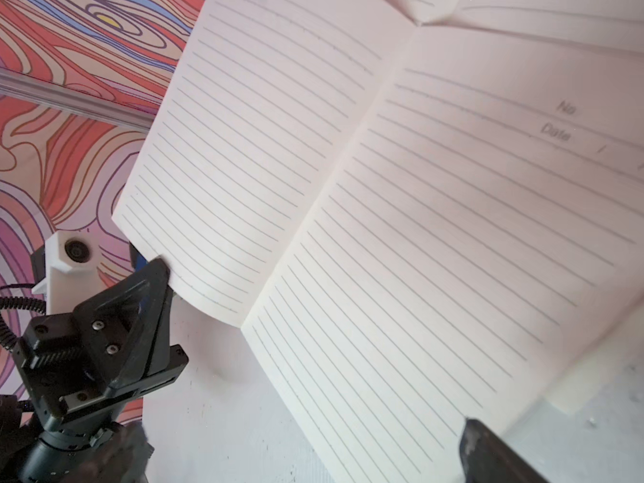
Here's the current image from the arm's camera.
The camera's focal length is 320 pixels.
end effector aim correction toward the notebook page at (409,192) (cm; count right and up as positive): (+5, +4)
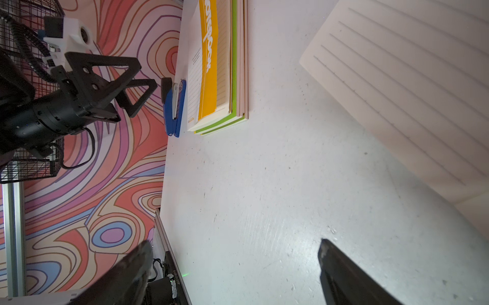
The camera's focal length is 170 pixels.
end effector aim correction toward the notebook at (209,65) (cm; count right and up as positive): (-5, +8)
